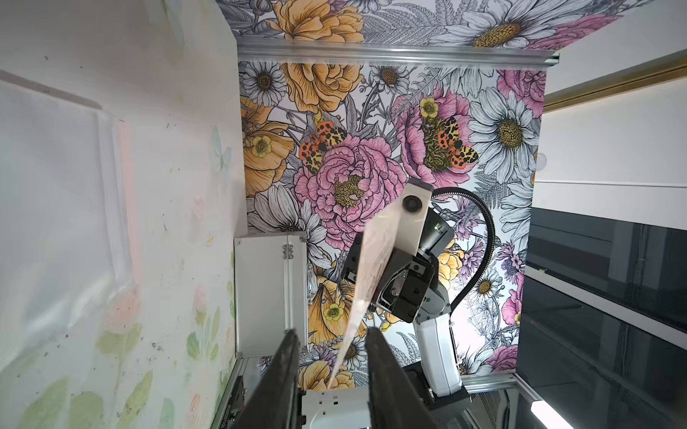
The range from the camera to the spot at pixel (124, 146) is 22.8 cm.
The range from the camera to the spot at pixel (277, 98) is 68.3 cm.
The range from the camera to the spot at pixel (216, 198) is 45.5 cm.
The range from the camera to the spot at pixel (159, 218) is 27.8 cm.
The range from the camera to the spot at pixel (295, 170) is 71.4 cm.
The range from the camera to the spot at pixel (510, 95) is 77.6 cm.
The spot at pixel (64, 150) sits 16.4 cm from the camera.
